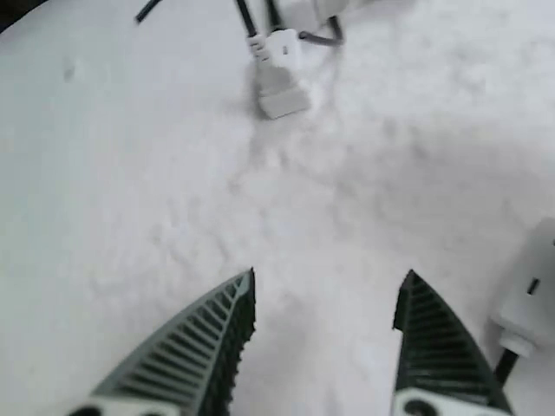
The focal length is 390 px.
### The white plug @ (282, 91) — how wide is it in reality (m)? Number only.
0.025

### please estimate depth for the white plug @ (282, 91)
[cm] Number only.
22.7

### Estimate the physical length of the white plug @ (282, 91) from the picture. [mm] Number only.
53

